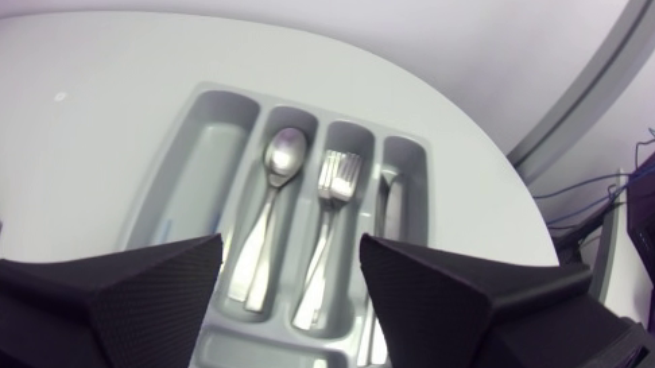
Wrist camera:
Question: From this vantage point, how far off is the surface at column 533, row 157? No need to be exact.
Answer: It's 0.45 m away.

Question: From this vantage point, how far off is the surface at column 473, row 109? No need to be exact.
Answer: It's 0.67 m away.

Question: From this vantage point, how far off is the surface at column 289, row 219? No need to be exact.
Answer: It's 0.31 m away.

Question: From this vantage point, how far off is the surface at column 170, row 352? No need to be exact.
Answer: It's 0.07 m away.

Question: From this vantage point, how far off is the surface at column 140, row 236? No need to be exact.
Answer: It's 0.24 m away.

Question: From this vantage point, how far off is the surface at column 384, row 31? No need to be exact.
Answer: It's 0.53 m away.

